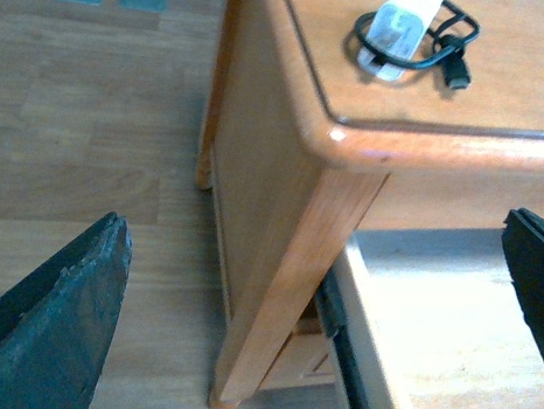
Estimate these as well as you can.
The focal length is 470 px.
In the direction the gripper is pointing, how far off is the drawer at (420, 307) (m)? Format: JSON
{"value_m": 0.186}
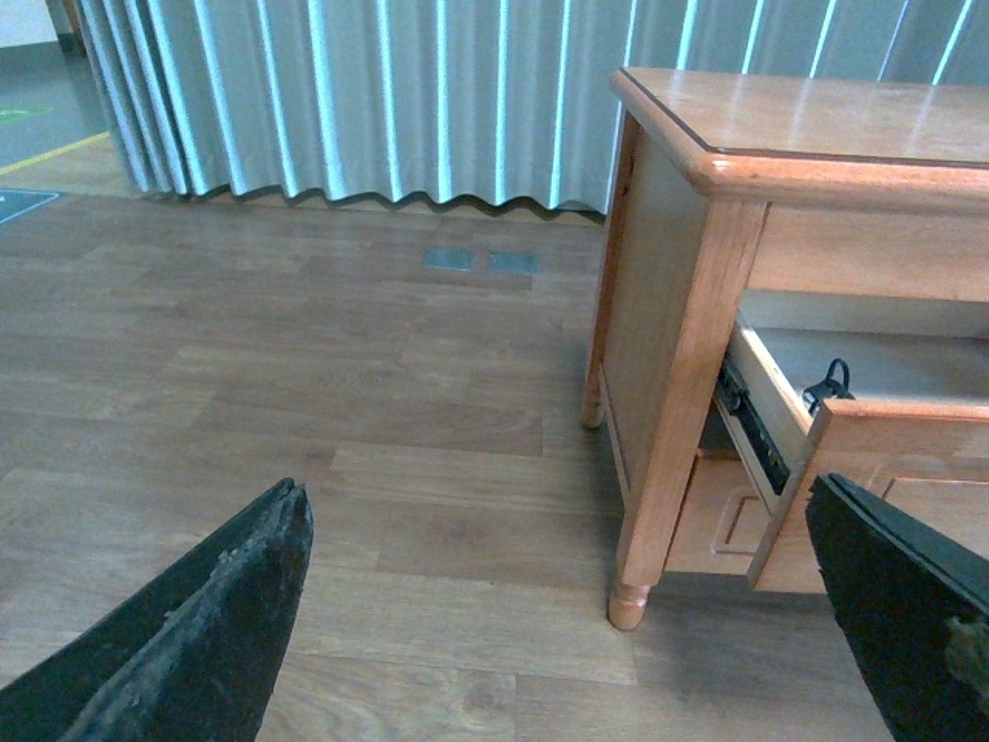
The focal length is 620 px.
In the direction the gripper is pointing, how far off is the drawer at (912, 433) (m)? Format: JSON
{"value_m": 0.178}
